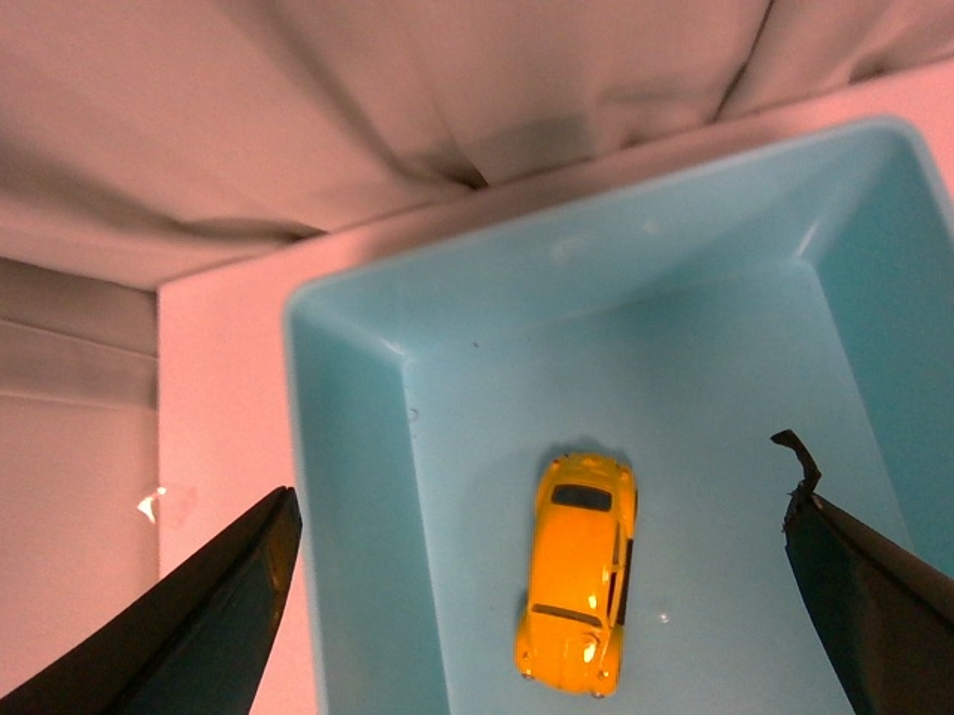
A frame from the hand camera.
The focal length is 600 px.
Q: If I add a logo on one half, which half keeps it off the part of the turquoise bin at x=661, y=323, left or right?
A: left
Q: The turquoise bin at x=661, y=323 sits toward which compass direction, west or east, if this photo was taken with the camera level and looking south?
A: west
